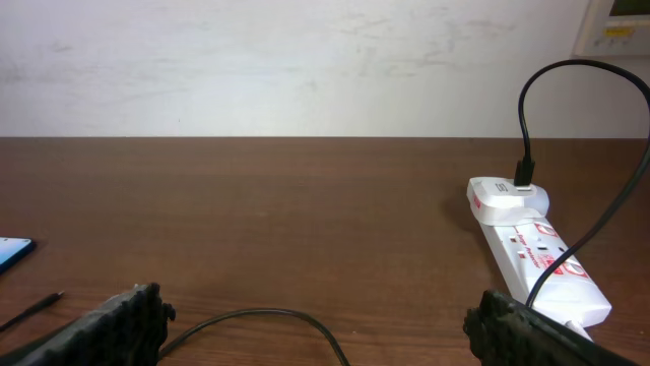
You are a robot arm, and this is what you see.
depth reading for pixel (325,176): 0.50 metres
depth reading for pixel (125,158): 0.59 metres
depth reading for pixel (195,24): 0.55 metres
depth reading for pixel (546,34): 0.51 metres
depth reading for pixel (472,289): 0.31 metres
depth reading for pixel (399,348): 0.26 metres
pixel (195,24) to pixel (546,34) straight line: 0.57 metres
